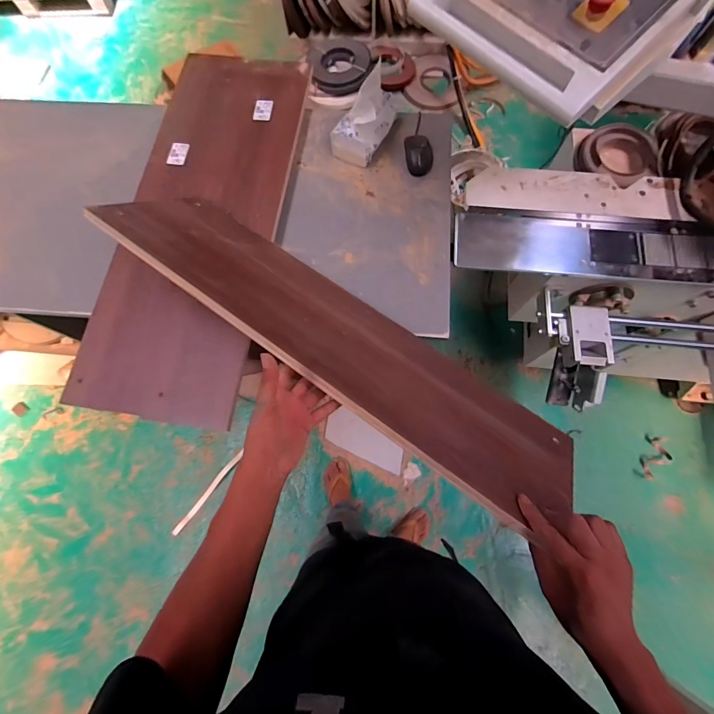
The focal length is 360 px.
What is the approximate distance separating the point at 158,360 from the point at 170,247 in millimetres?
236

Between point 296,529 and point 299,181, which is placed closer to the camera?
point 299,181

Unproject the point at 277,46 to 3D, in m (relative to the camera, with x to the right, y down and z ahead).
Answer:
(-0.466, -1.827, 2.122)

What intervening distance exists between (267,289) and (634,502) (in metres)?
1.572

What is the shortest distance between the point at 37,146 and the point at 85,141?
10.1 cm

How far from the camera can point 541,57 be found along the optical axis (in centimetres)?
51.3

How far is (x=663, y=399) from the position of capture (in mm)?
1468

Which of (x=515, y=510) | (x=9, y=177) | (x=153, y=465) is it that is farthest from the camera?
(x=153, y=465)

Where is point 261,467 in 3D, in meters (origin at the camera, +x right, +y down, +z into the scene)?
(-0.118, 0.136, 0.443)

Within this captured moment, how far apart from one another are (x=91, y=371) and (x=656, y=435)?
1878 millimetres

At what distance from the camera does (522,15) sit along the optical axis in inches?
20.75

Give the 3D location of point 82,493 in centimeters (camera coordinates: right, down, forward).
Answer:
(-121.3, 60.3, 159.2)

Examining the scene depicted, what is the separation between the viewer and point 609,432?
57.98 inches

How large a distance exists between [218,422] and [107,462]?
50.64 inches

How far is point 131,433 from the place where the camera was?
5.231ft

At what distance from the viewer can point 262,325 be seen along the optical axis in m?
0.542

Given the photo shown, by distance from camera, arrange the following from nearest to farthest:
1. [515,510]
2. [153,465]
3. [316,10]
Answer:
[515,510]
[153,465]
[316,10]

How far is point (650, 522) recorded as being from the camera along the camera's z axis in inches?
52.42

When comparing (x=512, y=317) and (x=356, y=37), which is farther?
(x=356, y=37)

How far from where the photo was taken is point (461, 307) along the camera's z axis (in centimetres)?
162.7

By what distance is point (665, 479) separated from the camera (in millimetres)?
1379

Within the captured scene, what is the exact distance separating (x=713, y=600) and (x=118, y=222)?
196.4cm

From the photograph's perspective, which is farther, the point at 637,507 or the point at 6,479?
the point at 6,479
